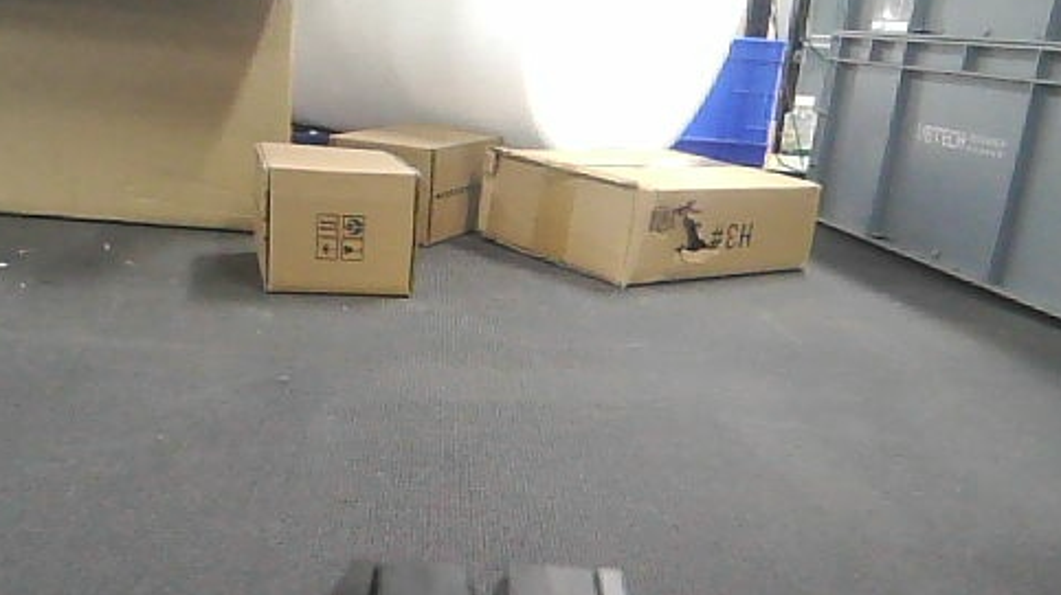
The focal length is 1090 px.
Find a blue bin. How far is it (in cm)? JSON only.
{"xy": [732, 121], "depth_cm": 156.0}
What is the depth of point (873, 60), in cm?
118.0
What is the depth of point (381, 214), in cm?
80.4
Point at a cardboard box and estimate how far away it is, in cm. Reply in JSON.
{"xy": [620, 216], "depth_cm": 91.8}
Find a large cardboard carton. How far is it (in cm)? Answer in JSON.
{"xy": [337, 209], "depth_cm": 79.6}
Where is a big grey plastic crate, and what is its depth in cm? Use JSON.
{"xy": [1020, 165], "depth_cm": 95.2}
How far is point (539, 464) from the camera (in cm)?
54.8
